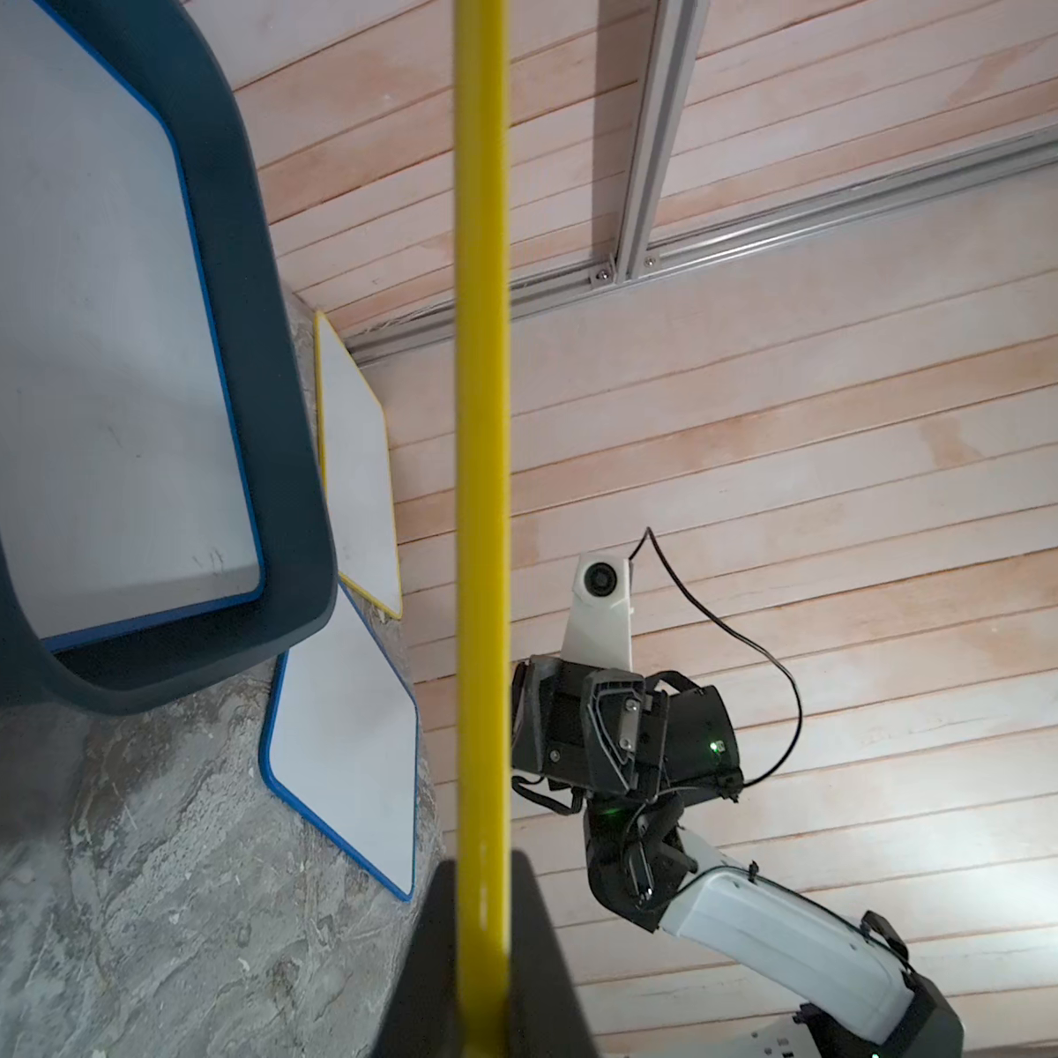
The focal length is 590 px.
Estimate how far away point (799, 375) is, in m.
0.766
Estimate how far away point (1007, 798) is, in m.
0.741
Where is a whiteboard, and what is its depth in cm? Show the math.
Location: (340, 740)
Opposite edges: (336, 842), (344, 590)
Size in pixels = √((344 − 336)² + (842 − 590)²) = 252 px
Real size ≈ 21.1 cm
Depth = focal length × real size / size in pixels = 590 × 21.1 / 252 = 49.4 cm
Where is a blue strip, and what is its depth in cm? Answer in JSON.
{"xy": [270, 777], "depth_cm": 39.2}
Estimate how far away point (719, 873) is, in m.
0.430
